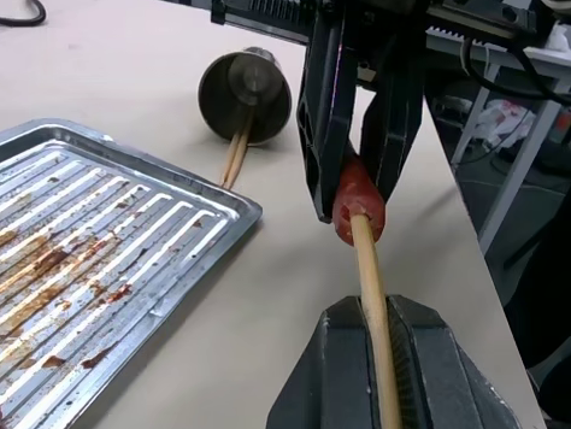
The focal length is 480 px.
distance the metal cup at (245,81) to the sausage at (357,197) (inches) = 8.7
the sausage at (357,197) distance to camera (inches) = 5.4
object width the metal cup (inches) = 2.4
